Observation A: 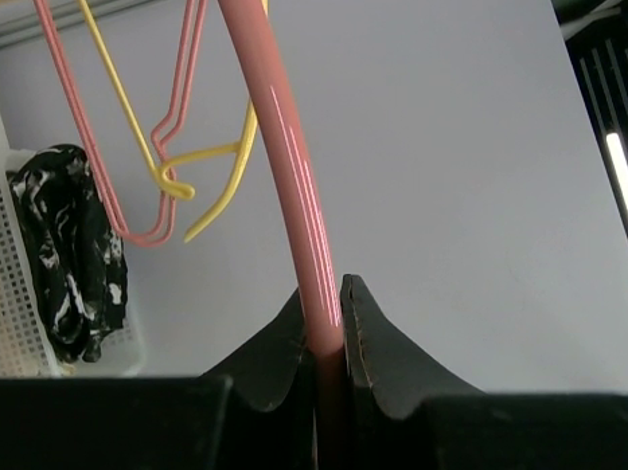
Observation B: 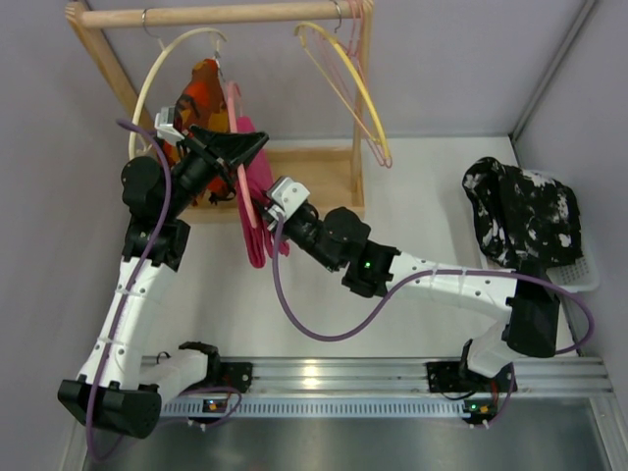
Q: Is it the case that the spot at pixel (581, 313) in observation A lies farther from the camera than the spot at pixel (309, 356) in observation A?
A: yes
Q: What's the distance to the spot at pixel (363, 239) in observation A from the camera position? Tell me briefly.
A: Depth: 33.9 inches.
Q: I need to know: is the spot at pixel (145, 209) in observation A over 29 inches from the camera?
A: yes
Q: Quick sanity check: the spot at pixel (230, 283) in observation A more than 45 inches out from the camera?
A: no
